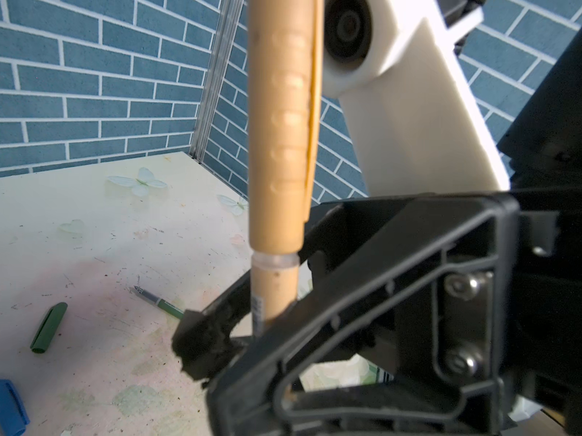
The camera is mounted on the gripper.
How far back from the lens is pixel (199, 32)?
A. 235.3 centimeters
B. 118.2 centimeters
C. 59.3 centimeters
C. 59.3 centimeters
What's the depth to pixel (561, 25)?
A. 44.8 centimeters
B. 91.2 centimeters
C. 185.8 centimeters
A. 44.8 centimeters
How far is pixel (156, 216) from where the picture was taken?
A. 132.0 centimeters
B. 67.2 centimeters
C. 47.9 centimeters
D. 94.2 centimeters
C. 47.9 centimeters
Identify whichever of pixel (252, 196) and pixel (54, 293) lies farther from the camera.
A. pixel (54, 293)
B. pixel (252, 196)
A. pixel (54, 293)
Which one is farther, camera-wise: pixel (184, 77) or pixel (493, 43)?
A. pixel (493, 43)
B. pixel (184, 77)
B. pixel (184, 77)
